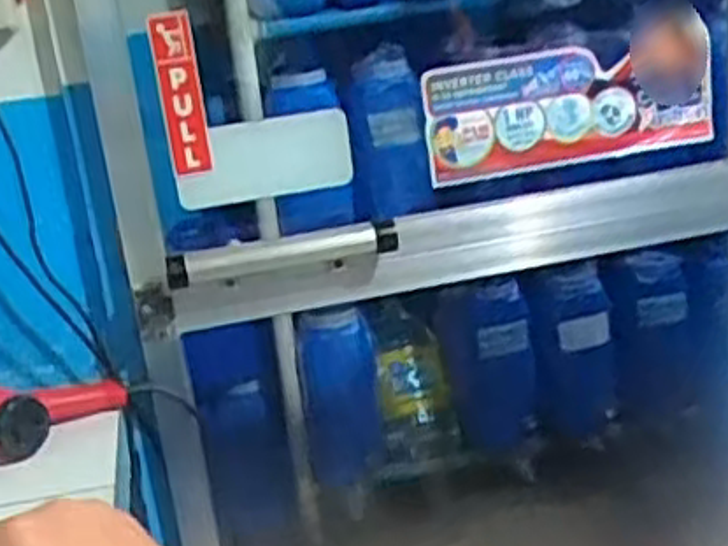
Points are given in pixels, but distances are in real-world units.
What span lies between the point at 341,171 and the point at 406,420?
122.4cm

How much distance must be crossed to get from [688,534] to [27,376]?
1440 mm

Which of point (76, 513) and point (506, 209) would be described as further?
point (506, 209)

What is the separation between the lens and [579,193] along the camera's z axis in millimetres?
1510

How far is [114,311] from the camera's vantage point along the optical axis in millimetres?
1351

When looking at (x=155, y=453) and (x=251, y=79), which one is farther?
(x=251, y=79)

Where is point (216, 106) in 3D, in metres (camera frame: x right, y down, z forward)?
(-0.326, -0.368, 2.235)

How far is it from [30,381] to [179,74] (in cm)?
45.2

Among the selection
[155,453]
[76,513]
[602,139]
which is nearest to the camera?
[76,513]

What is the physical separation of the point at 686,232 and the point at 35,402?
3.604 feet

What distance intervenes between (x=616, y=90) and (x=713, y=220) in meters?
0.388

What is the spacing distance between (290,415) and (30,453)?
1.220 metres

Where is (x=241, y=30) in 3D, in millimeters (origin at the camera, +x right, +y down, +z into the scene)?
(-265, -522, 2184)

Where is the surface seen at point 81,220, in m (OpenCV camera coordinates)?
(-0.356, -0.066, 1.269)

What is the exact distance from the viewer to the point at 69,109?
3.943 feet

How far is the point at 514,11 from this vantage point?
7.746ft

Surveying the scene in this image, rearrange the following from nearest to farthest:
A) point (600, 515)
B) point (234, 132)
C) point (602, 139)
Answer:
1. point (234, 132)
2. point (602, 139)
3. point (600, 515)

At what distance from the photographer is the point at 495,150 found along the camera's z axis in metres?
1.392

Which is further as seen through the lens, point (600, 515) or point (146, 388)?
point (600, 515)

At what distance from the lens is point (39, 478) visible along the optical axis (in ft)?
3.670

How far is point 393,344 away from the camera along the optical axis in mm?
2195

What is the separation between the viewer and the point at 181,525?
141.7cm

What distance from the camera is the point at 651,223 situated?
167.4 centimetres
